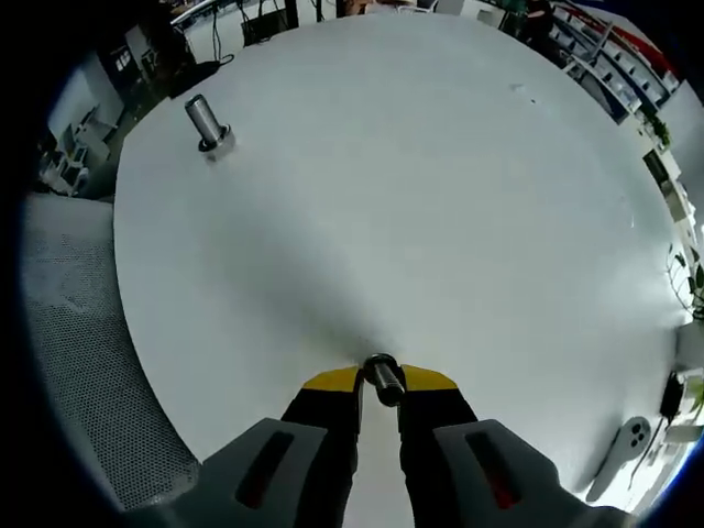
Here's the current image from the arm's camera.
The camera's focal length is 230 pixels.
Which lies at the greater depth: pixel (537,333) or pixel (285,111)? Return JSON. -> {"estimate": "pixel (285,111)"}
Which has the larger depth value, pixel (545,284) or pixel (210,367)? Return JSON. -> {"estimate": "pixel (545,284)"}
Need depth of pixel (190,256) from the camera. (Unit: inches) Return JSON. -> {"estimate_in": 5.6}
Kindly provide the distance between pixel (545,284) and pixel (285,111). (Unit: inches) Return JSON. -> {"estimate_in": 11.3}
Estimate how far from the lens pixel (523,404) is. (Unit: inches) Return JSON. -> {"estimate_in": 4.9}
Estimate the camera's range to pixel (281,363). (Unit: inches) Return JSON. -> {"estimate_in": 5.0}
